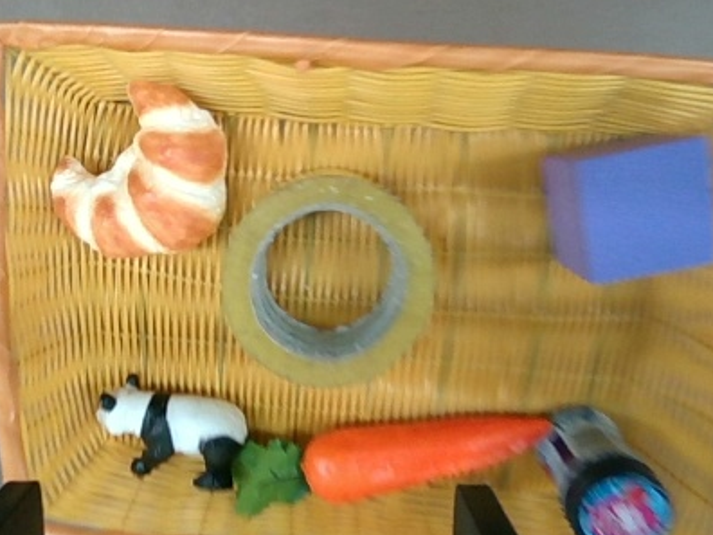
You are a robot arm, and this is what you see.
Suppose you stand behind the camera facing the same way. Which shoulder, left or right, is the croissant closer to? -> Left
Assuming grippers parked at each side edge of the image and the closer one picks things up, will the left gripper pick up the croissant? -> Yes
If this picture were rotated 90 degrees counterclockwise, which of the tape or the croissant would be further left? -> The croissant
